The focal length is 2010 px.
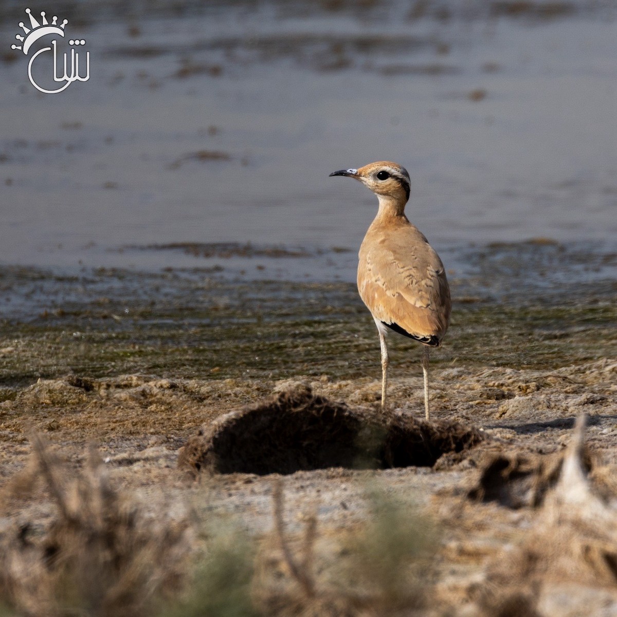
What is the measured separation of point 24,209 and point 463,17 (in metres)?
30.5

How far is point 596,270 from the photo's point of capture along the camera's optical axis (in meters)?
21.5

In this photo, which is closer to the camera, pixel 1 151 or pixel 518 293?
pixel 518 293

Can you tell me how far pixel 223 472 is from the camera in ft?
30.8

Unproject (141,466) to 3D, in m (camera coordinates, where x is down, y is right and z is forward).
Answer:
(0.78, -0.83, 9.93)

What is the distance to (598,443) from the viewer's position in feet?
34.9

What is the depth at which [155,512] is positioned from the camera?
7.99 meters

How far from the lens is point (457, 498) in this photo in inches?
308

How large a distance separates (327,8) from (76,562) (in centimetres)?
5007

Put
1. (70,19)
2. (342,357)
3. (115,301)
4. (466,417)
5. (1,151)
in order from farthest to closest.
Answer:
(70,19) > (1,151) > (115,301) > (342,357) > (466,417)

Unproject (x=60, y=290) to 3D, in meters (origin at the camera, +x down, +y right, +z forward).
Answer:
(-0.18, -2.42, 19.56)

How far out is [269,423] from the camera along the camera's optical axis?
32.8 ft

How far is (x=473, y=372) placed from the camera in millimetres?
14977

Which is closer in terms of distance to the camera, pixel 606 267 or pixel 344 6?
pixel 606 267

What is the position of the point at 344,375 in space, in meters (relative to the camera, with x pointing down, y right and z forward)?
(0.51, 0.27, 15.16)

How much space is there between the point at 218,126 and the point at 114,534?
27.8 m

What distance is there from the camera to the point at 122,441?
1151 cm

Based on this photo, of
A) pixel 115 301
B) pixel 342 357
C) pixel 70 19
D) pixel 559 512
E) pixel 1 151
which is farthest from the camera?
pixel 70 19

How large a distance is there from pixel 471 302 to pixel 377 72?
22815mm

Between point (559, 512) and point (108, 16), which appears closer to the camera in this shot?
point (559, 512)

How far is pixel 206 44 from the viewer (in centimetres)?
4694

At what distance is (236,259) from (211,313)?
3533mm

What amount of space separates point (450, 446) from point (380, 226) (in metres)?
5.10
